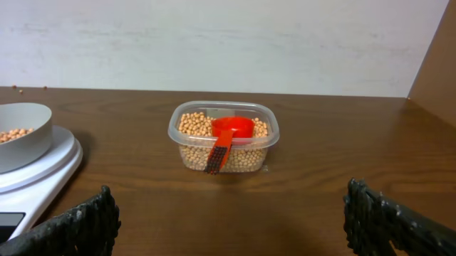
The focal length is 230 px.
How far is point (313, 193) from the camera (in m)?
0.320
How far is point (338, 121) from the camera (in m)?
0.502
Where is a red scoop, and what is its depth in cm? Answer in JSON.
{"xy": [230, 131], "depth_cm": 31.3}
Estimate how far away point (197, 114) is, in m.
0.391
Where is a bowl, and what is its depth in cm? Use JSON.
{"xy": [26, 116], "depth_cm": 33.7}
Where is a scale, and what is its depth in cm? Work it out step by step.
Position in the image: (32, 184)
Endpoints: (13, 171), (51, 200)
Apparent size = sqrt((51 - 13)**2 + (200 - 171)**2) = 48 px
Real size ~ 5.9 cm
Depth = focal length * real size / apparent size = 230 * 5.9 / 48 = 28.3 cm
